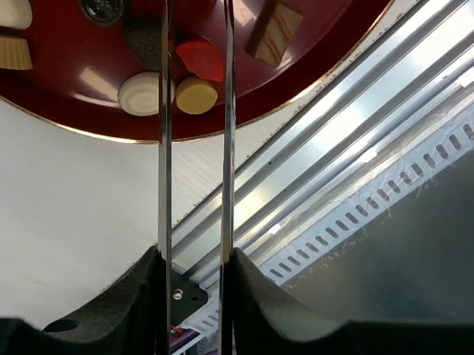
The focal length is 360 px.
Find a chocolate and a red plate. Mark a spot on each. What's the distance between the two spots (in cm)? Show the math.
Chocolate: pixel (280, 18), depth: about 20.8 cm
Red plate: pixel (82, 58), depth: about 22.5 cm
Offset across the image: about 12.1 cm
Depth offset = 22.5 - 20.8 = 1.7 cm
Straight-line distance = sqrt(offset across the image^2 + depth offset^2) = sqrt(12.1^2 + 1.7^2) = 12.2 cm
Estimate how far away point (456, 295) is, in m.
0.40
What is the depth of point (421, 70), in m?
0.25
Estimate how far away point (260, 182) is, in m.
0.29
